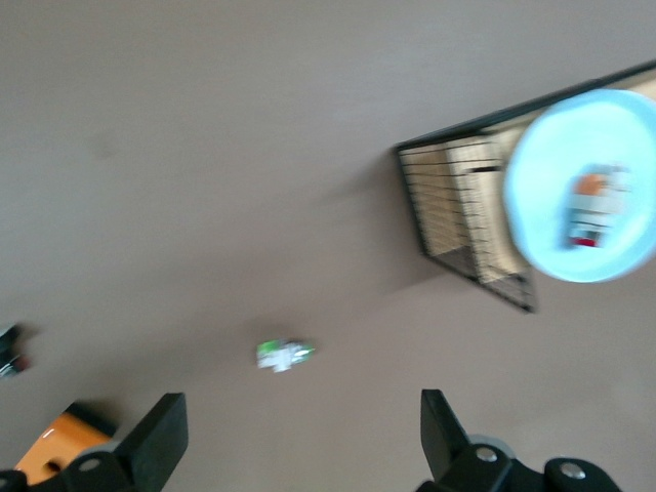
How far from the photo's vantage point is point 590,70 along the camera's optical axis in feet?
1.775

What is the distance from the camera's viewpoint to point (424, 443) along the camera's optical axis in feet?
0.470

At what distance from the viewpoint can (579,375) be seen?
63.9 centimetres

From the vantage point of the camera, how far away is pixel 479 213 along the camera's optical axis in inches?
15.27

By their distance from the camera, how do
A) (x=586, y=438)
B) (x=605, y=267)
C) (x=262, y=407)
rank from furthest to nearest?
(x=586, y=438) → (x=262, y=407) → (x=605, y=267)

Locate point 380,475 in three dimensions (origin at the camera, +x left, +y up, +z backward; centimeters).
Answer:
(-7.9, -35.7, -62.6)

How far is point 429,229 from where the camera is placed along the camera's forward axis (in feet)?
1.748

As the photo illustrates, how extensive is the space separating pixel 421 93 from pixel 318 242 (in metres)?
0.238

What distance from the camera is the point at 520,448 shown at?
652 mm

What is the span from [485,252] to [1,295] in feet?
1.918

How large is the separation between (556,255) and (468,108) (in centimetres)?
23.8

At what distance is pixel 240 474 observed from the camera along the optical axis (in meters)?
0.594

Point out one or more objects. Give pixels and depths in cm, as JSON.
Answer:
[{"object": "red button", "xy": [585, 242], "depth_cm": 39.3}, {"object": "green-capped switch", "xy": [285, 354], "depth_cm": 53.0}, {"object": "orange block", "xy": [51, 452], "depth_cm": 48.0}, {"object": "light-blue plate", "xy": [542, 205], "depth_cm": 38.6}]

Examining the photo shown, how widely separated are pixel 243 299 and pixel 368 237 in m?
0.191

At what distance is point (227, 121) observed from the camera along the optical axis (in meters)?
0.494

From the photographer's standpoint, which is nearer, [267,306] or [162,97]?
[162,97]

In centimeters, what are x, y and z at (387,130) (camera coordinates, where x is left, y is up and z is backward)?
(-7.5, 15.8, -52.2)

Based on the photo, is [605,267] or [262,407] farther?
[262,407]
